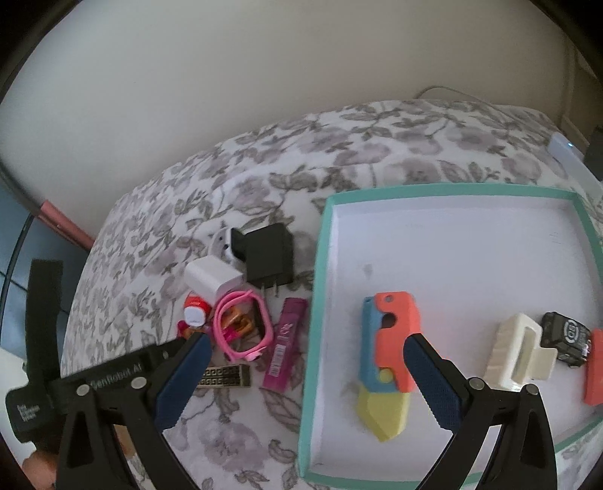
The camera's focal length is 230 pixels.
**Question:** Estimate how far from the lens the surface at [303, 223] is. Report lengths in cm. Round it. Return JSON.
**Answer:** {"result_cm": 24}

**Question:** Tell me if the surface at [249, 256] is beyond 50cm from the camera. Return JSON.
**Answer:** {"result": false}

**Question:** How far from the surface at [453, 147] is the surface at [232, 183]? Report lengths in cm. Round it. Return JSON.
**Answer:** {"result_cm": 31}

**Question:** Next: depth of the surface at [182, 98] minus depth of the surface at [211, 334]. Report lengths in cm. Round it. Return JSON.
**Answer:** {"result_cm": 17}

**Question:** Which lies at the greater depth: the surface at [453, 147] or the surface at [282, 430]? Return JSON.
**Answer:** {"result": "surface at [453, 147]"}

**Question:** Q: distance between the surface at [211, 334] and the surface at [282, 430]? Report lengths in cm. Round it. Return JSON.
**Answer:** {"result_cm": 10}

**Question:** what is distance of the surface at [232, 183] to the camera
Report lengths in cm. Round it. Return JSON.
**Answer:** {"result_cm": 32}

